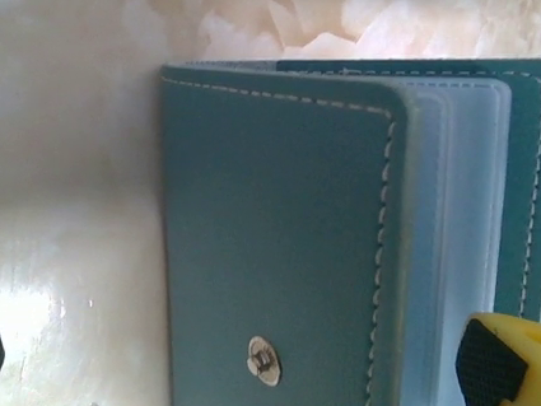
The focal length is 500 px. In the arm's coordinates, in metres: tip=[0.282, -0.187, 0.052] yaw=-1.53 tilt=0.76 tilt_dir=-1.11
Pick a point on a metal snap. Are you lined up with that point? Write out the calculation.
Metal snap: pixel (262, 359)
Spot straight below the gripper: (123, 271)
Gap right in the picture ≈ 0.008 m
Gap up in the picture ≈ -0.007 m
Picture right, in the arm's axes = (cos(yaw), sin(yaw)) = (cos(-1.53), sin(-1.53)) = (0.041, -0.999)
Picture up, in the arm's axes = (-sin(yaw), cos(yaw)) = (0.999, 0.041)
Move = gap right × picture right + gap up × picture up = 0.008 × (0.041, -0.999) + (-0.007) × (0.999, 0.041) = (-0.007, -0.008) m
Goal = tip + move = (0.282, -0.187) + (-0.007, -0.008) = (0.275, -0.195) m
Distance to move = √((-0.007)² + (-0.008)²) = 0.011 m
Lined up (within 0.02 m)? 0.011 < 0.02, so yes
